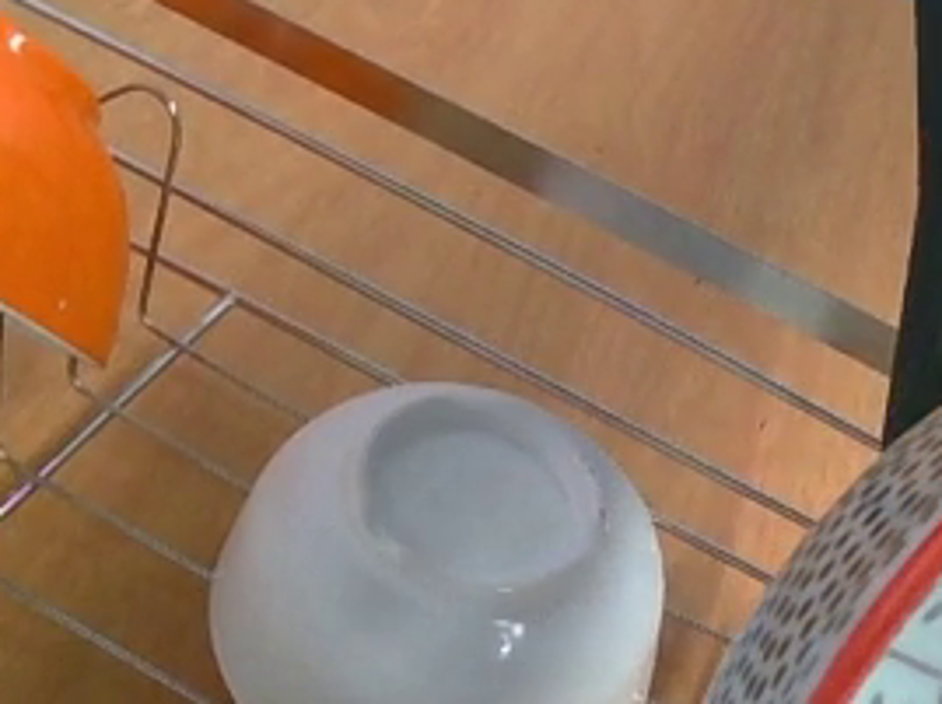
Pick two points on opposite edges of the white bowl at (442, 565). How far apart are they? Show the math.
Real size ≈ 10.1 cm
Edges: (236, 526), (649, 670)
Size in the image = √((649 − 236)² + (670 − 526)²) = 437 px
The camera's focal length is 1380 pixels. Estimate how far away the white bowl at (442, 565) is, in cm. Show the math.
Distance from the camera = focal length × real size / size in the image = 1380 × 10.1 / 437 = 31.9 cm
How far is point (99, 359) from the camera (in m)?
0.329
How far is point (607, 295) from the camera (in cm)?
42.3
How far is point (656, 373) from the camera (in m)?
0.473
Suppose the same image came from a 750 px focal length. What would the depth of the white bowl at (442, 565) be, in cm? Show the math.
Distance from the camera = focal length × real size / size in the image = 750 × 10.1 / 437 = 17.3 cm
